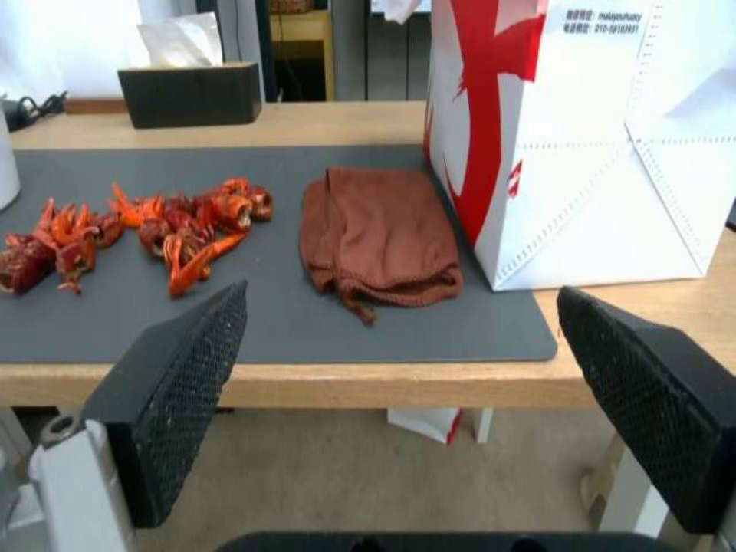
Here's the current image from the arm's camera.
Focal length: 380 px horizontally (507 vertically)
nearer of the point at column 18, row 129 and the point at column 547, row 180 ... point at column 547, row 180
estimated depth of the point at column 527, row 75 (m) ... 0.256
distance from camera to the point at column 200, row 256 (m) ... 0.310
Euclidean distance the point at column 200, row 256 to the point at column 527, row 75 (m) ... 0.271
farther from camera (the point at column 19, row 458 vs the point at column 259, row 261) ... point at column 19, row 458
